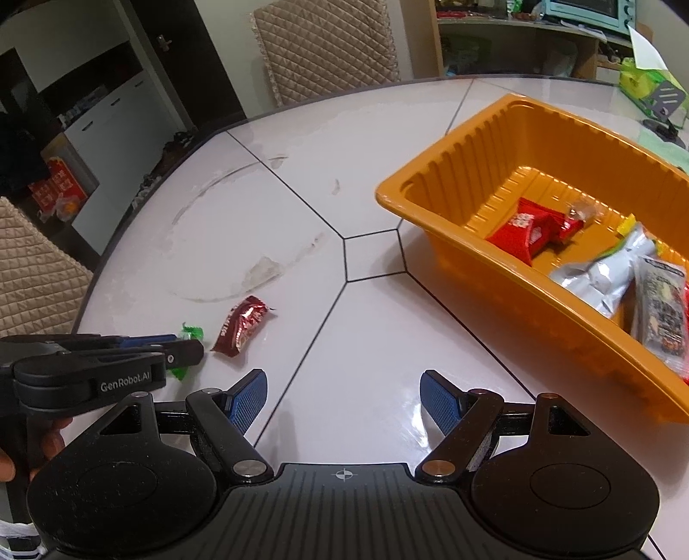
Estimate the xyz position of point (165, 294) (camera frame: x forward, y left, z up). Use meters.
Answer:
(0.282, 0.175, 0.003)

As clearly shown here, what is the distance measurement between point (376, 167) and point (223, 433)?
0.297m

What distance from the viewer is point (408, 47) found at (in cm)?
96.8

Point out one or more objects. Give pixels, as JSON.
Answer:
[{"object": "orange tray", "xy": [435, 211]}]

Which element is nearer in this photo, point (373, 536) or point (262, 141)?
point (373, 536)

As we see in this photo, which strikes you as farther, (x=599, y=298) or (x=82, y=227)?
(x=82, y=227)

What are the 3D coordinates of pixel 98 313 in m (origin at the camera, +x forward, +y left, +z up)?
(0.302, 0.293, -0.019)

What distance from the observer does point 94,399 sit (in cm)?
10.7

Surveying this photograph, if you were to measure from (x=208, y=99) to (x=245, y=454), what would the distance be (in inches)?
123.70

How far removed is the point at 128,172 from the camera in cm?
185.7

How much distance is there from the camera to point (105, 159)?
1.618 meters

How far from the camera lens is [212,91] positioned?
2.250 metres

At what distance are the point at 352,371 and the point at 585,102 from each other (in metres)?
0.533

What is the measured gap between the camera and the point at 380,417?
0.178m

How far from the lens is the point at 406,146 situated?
32.2 centimetres

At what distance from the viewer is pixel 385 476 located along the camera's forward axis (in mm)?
55

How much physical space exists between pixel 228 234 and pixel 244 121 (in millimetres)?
311

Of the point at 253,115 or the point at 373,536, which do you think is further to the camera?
the point at 253,115
